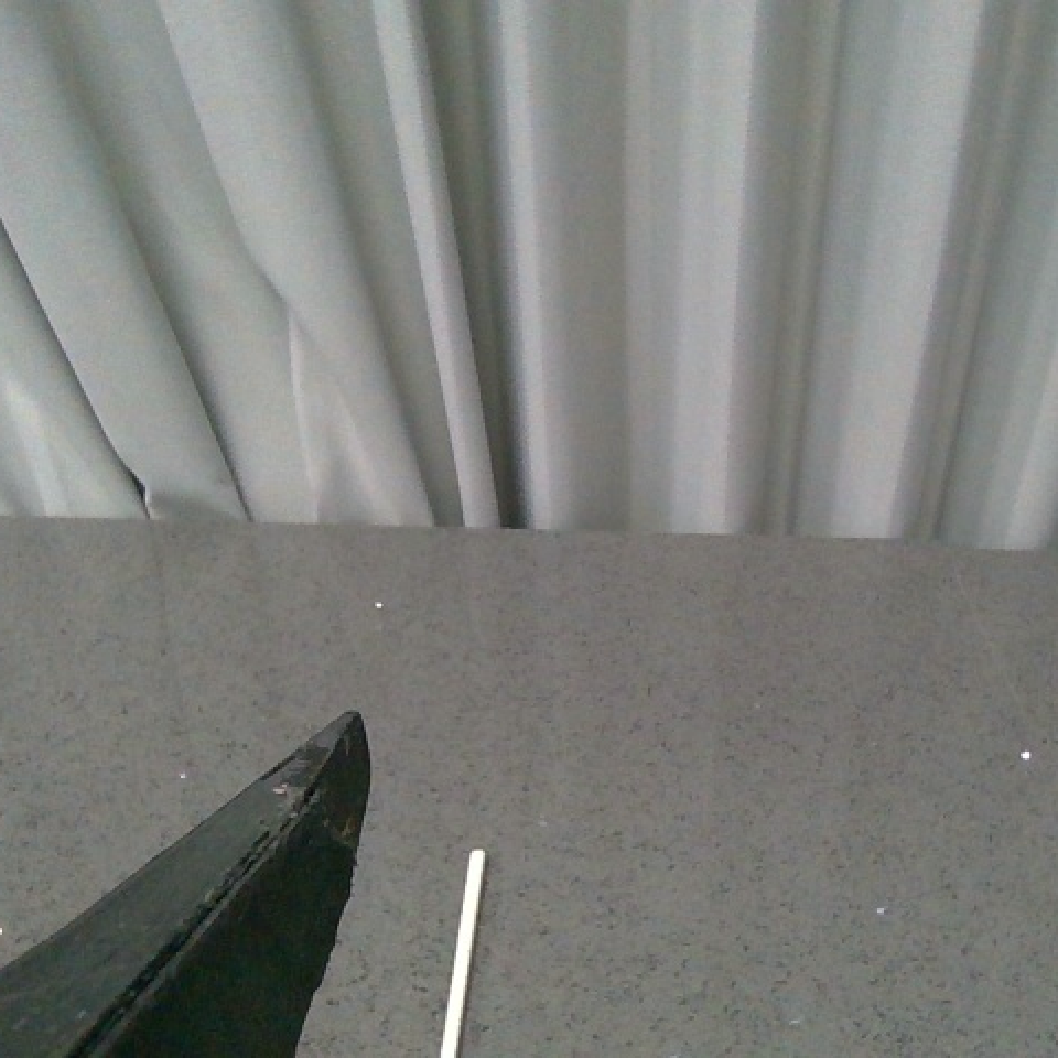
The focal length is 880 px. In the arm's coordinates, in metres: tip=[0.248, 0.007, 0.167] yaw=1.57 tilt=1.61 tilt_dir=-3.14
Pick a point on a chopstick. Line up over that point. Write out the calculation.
Chopstick: at (466, 955)
Spot straight below the gripper: below the picture
Gap right in the picture ≈ -0.092 m
Gap up in the picture ≈ 0.178 m
Picture right, in the arm's axes = (cos(yaw), sin(yaw)) = (cos(1.57), sin(1.57)) = (0.001, 1.000)
Picture up, in the arm's axes = (-sin(yaw), cos(yaw)) = (-1.000, 0.001)
Move = gap right * picture right + gap up * picture up = -0.092 * (0.001, 1.000) + 0.178 * (-1.000, 0.001) = (-0.178, -0.092) m
Goal = tip + move = (0.248, 0.007) + (-0.178, -0.092) = (0.070, -0.085) m
Distance to move = sqrt((-0.178)^2 + (-0.092)^2) = 0.200 m
Already lined up (within 0.02 m)? 0.200 >= 0.02, so no
